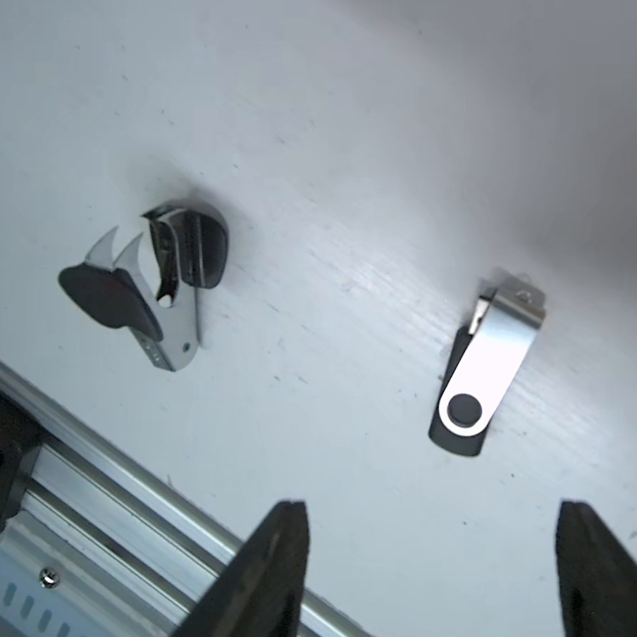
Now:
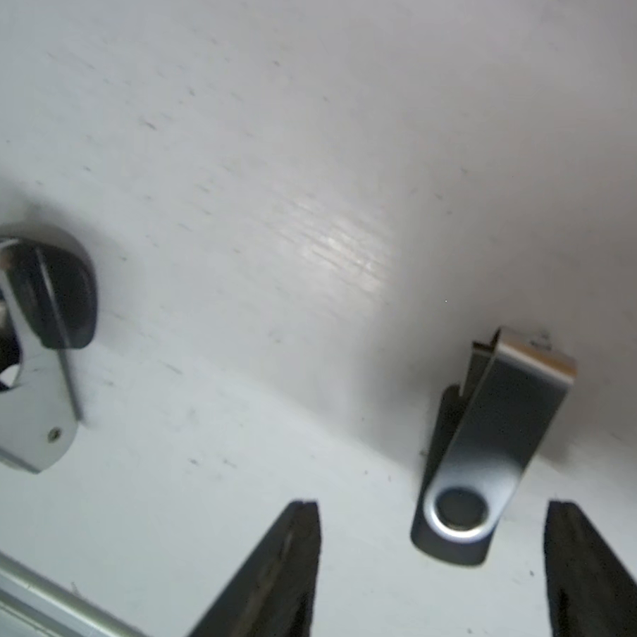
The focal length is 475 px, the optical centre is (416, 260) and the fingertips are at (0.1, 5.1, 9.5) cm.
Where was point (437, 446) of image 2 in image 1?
[449, 369]
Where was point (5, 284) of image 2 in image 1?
[175, 236]
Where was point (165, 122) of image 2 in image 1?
[292, 140]
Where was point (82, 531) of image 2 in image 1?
[184, 431]
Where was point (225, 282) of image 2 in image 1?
[317, 248]
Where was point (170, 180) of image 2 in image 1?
[289, 177]
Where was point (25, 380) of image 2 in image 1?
[176, 304]
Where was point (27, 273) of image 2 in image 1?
[188, 231]
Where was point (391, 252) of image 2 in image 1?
[429, 233]
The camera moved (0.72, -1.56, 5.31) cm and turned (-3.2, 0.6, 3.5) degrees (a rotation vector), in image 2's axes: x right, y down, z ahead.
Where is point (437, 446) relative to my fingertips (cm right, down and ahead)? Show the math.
In image 1: (449, 369)
Lens distortion: small
With the camera's turn undone = (449, 369) rotated by (3.2, -0.6, -3.5) degrees = (449, 339)
Shift in y = 339 - 446 = -107 px
Pixels from centre = 339 - 260 = 79 px
Depth = (focal length * move down - pixels from centre * move ahead) / shift = (475 * (-1.56) - 79 * 5.31) / (-107) = (-741 - 419.49) / (-107) = -1160.49 / (-107) = 10.8 cm
Right of the camera: about 0.5 cm
Down from the camera: about 4.0 cm
From the fingertips = (right, down, depth) - fingertips = (0.5, 4.0, 10.8) - (0.1, 5.1, 9.5) = (0.4, -1.1, 1.3) cm
Between the fingers? no
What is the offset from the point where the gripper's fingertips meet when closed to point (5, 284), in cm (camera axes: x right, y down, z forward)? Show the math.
In image 1: (175, 236)
Lens distortion: small
With the camera's turn undone = (175, 236) rotated by (3.2, -0.6, -3.5) degrees = (166, 224)
Shift in x = 166 - 5 = 161 px
Pixels from centre = 166 - 416 = -250 px
Depth = (focal length * move right - pixels from centre * move ahead) / shift = (475 * 0.72 - (-250) * 5.31) / 161 = (342 - (-1327.5)) / 161 = 1669.5 / 161 = 10.4 cm
Right of the camera = (x - centre x) * depth / focal length = (5 - 416) * 10.4 / 475 = -9.0 cm
Down from the camera = (y - centre y) * depth / focal length = (284 - 260) * 10.4 / 475 = 0.5 cm
From the fingertips = (right, down, depth) - fingertips = (-9.0, 0.5, 10.4) - (0.1, 5.1, 9.5) = (-9.1, -4.6, 0.9) cm
Between the fingers? no
